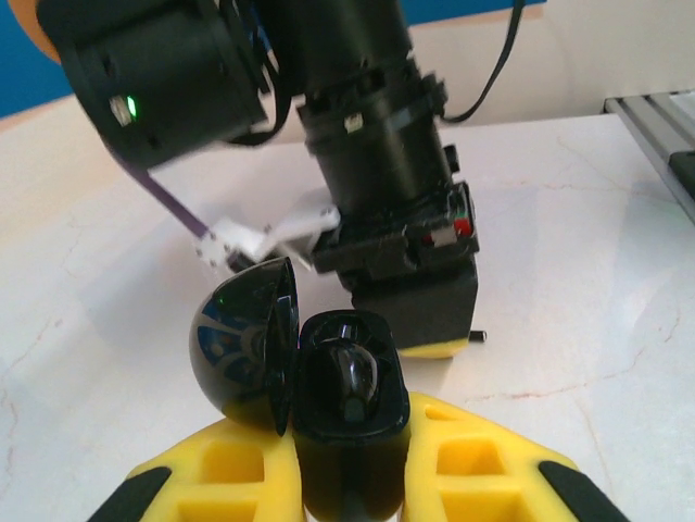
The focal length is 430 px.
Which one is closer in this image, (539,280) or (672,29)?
(539,280)

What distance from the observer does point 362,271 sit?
0.194m

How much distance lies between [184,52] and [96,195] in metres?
0.565

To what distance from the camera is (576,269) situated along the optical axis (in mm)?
288

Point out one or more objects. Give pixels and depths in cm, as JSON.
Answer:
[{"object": "black charging case", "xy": [345, 462], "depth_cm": 6.5}]

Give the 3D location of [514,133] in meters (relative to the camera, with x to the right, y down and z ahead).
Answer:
(0.201, -0.154, 0.515)

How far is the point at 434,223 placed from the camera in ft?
0.540

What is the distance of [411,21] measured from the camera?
1.860 ft

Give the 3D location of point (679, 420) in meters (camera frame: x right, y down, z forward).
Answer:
(0.148, 0.071, 0.189)

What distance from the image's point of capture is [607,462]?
180 millimetres

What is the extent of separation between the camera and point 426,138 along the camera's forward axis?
180mm

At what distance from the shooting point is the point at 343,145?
177mm

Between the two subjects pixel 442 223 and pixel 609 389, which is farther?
pixel 609 389

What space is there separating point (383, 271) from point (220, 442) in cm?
11.7

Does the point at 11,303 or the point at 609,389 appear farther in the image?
the point at 11,303

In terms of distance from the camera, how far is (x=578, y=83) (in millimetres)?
555

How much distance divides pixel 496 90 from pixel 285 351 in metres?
0.610
